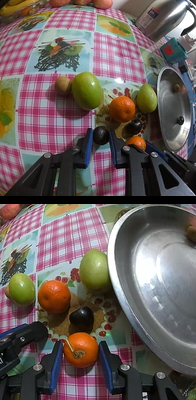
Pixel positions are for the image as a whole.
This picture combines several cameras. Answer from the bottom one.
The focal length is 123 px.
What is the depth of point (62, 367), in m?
0.144
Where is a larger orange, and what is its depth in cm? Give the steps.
Location: (54, 296)
Opposite edges: (37, 299), (71, 295)
Size in pixels = sqrt((71 - 37)^2 + (299 - 295)^2) = 34 px
Actual size: about 3.9 cm
Distance = focal length * actual size / size in pixels = 123 * 3.9 / 34 = 14.1 cm
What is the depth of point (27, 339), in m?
0.113
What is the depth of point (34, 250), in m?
0.197
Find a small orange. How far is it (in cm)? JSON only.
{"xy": [80, 349], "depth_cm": 11.0}
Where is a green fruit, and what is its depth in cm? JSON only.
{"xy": [95, 272], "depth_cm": 11.3}
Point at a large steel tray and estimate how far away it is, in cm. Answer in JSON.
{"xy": [150, 335], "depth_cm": 9.2}
